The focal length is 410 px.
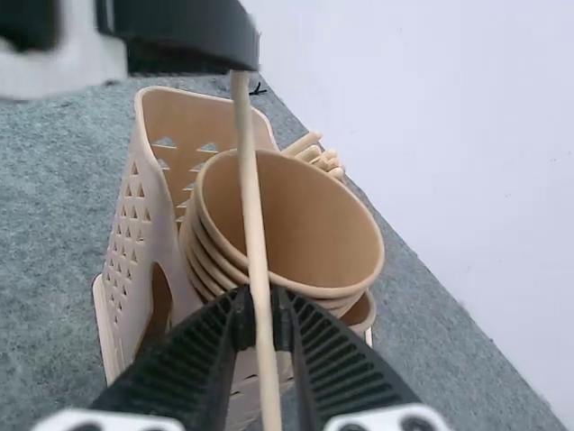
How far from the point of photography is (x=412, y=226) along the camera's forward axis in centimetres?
63.1

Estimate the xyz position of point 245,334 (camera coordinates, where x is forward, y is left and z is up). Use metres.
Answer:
(0.119, 0.012, -0.034)

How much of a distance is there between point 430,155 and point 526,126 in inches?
5.05

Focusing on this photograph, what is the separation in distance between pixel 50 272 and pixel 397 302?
1.308ft

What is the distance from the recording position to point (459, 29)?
0.56 m

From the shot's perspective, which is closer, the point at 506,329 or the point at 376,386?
the point at 376,386

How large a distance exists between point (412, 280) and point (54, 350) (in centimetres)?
44.6

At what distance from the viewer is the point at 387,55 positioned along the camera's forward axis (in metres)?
0.64

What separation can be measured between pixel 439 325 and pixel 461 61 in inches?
14.05

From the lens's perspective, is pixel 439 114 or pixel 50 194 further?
pixel 439 114

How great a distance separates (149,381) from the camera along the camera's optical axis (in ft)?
0.28

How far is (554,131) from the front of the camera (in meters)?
0.49

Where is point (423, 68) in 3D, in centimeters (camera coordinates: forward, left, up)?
(60.1, -19.9, 21.6)

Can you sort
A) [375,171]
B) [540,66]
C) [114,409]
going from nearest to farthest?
1. [114,409]
2. [540,66]
3. [375,171]

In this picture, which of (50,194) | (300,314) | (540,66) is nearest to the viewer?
(300,314)

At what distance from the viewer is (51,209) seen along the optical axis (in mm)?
368

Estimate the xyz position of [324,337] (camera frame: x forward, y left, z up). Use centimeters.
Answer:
(10.3, -0.9, -3.1)

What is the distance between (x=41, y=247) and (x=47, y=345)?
8.9 centimetres

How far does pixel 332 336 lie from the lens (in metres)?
0.10

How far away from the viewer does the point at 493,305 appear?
560 mm

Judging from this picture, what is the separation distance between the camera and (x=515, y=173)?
0.53 meters

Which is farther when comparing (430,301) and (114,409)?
(430,301)

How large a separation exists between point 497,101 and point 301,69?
0.36 m
